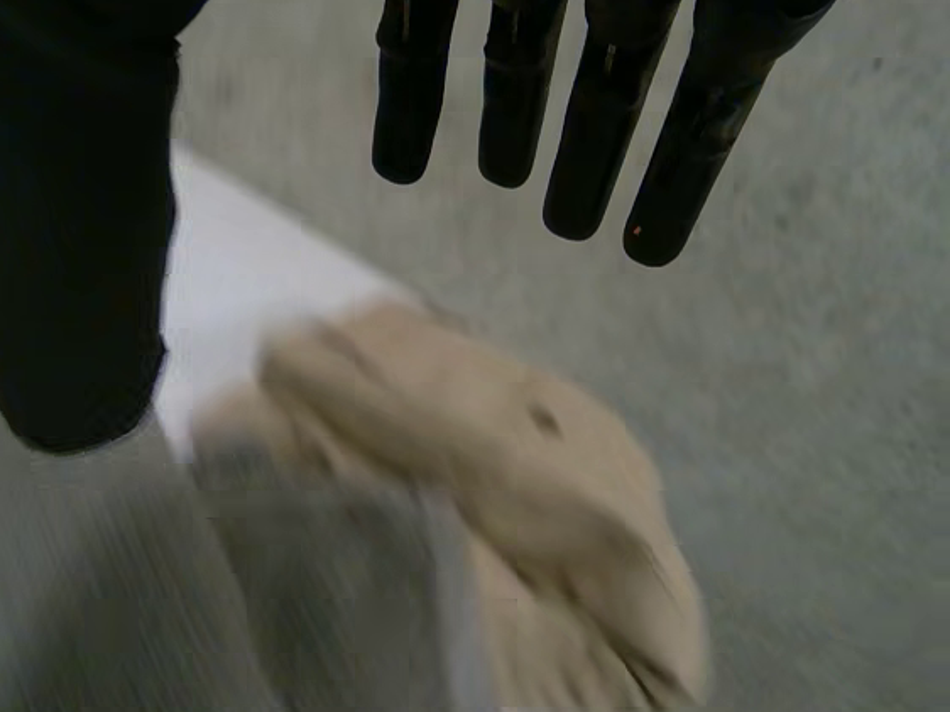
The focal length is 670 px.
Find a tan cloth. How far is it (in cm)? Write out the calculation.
Location: (381, 393)
Endpoints: (290, 335), (707, 684)
Size in the image = sqrt((707 - 290)^2 + (684 - 335)^2) = 544 px
True size ≈ 21.1 cm
Depth = focal length * true size / size in the image = 670 * 21.1 / 544 = 26.0 cm
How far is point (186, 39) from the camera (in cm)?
61.8
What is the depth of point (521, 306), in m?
0.656
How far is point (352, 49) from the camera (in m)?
0.601
